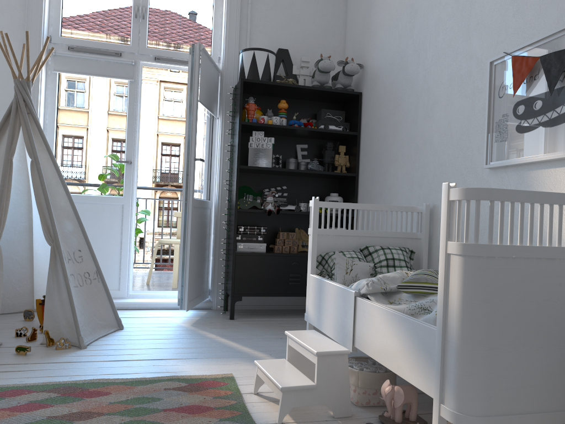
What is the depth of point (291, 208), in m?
3.581
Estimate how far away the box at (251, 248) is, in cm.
360.5
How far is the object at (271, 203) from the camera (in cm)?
345.3
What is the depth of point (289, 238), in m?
3.679
